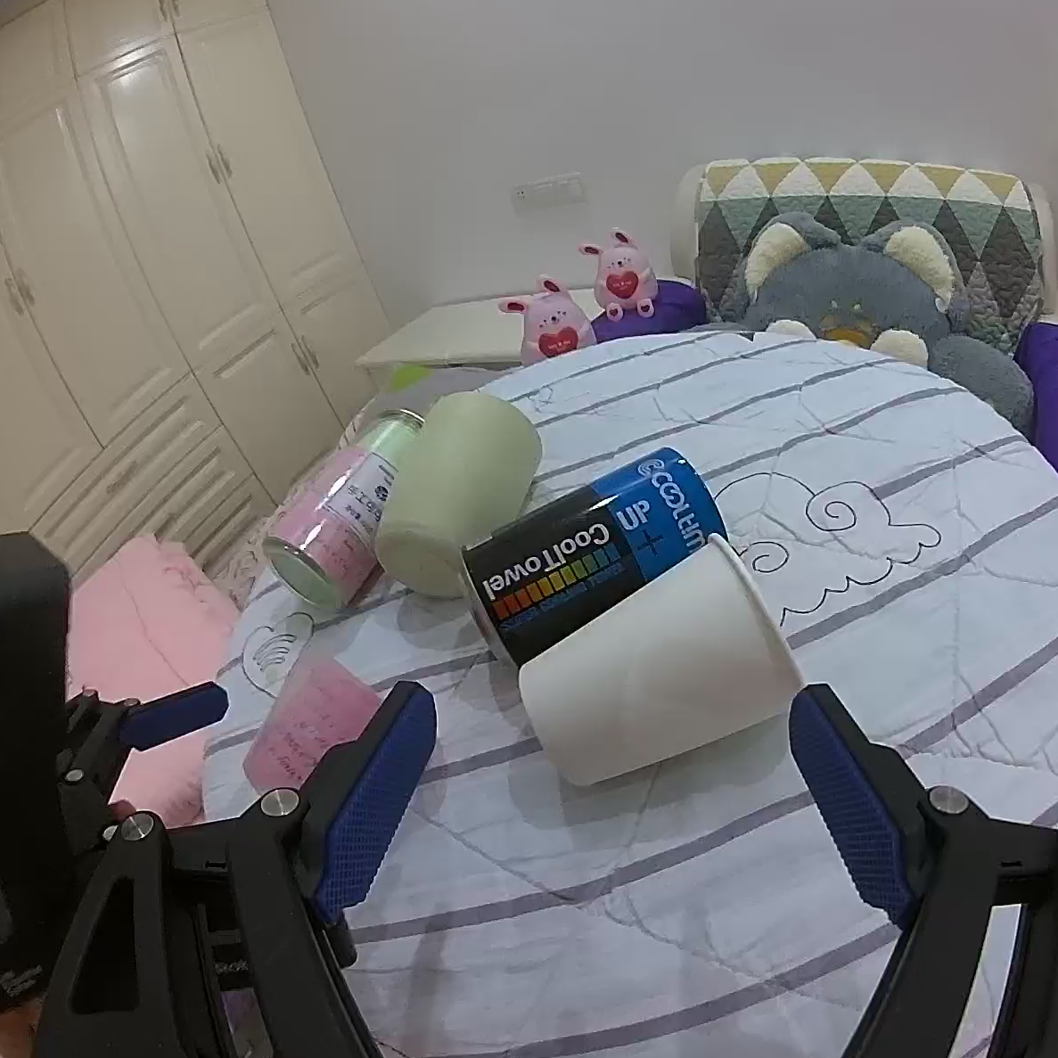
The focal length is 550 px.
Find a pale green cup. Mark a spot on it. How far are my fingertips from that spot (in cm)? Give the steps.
Where the fingertips would meet: at (614, 699), depth ~ 12.9 cm
Pale green cup: at (460, 509), depth ~ 27.4 cm
Ahead = object depth - fingertip depth = 27.4 - 12.9 = 14.5 cm
Right of the fingertips ~ -7.8 cm
Down from the fingertips ~ -5.6 cm
Total distance = sqrt(ahead**2 + right**2 + down**2) = sqrt(14.5**2 + (-7.8)**2 + (-5.6)**2) = 17.4 cm
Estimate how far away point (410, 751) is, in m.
0.102
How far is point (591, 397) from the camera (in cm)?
42.5
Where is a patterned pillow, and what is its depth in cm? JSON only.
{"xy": [870, 206], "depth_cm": 75.2}
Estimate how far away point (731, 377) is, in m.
0.398
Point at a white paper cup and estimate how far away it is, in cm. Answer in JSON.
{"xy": [660, 674], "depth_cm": 17.1}
